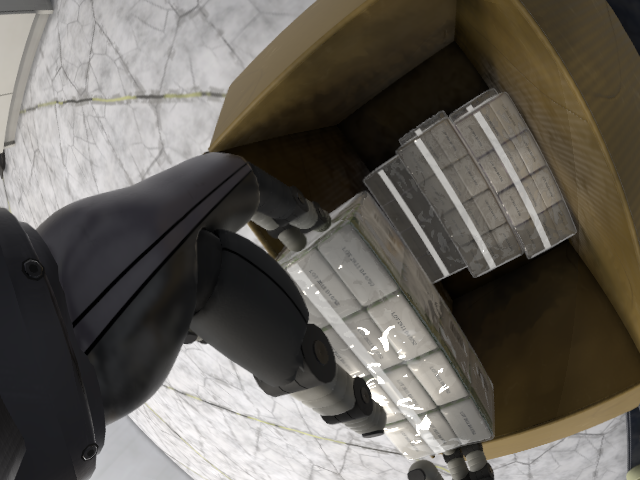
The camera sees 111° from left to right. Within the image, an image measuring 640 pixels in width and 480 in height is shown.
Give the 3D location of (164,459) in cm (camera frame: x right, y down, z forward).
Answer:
(-108.7, 153.5, 176.8)

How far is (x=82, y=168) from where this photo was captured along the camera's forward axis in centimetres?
90.7

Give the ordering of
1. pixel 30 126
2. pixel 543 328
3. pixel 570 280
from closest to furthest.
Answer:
pixel 543 328 → pixel 570 280 → pixel 30 126

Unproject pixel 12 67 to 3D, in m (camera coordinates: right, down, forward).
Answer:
(-1.193, -0.669, 0.749)

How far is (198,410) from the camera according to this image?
1210mm

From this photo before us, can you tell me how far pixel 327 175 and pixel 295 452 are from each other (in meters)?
1.09

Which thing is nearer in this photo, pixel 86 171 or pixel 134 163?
pixel 134 163

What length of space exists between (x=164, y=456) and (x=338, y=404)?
2477mm

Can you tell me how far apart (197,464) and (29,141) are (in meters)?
1.99

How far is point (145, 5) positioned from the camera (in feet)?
1.95

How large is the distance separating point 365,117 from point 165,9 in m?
0.55

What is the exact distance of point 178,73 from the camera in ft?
2.09

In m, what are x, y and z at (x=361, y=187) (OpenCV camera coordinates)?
(0.063, -0.080, 0.496)

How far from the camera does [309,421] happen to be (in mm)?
933

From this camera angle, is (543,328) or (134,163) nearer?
(543,328)

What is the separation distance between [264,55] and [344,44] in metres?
0.10

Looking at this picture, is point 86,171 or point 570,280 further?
point 86,171

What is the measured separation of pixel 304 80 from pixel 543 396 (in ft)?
1.29

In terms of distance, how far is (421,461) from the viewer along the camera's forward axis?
0.14 m

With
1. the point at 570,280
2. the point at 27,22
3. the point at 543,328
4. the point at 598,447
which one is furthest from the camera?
the point at 27,22

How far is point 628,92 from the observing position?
14.7cm

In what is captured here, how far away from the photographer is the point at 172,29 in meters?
0.60

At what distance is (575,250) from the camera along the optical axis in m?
0.43
